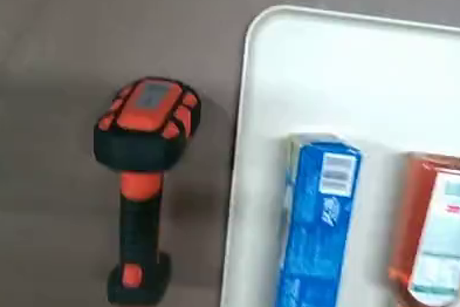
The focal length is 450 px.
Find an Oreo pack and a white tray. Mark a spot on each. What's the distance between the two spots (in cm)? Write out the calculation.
Oreo pack: at (318, 237), depth ~ 38.8 cm
White tray: at (371, 54), depth ~ 40.5 cm
Offset across the image ~ 16.9 cm
Depth offset = 40.5 - 38.8 = 1.7 cm
Straight-line distance = sqrt(offset across the image**2 + depth offset**2) = sqrt(16.9**2 + 1.7**2) = 17.0 cm
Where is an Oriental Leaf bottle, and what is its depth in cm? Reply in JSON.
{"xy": [444, 230], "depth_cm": 38.2}
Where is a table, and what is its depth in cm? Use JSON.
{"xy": [53, 295], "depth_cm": 46.2}
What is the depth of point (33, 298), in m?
0.46
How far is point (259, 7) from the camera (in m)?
0.40
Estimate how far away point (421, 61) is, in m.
0.41
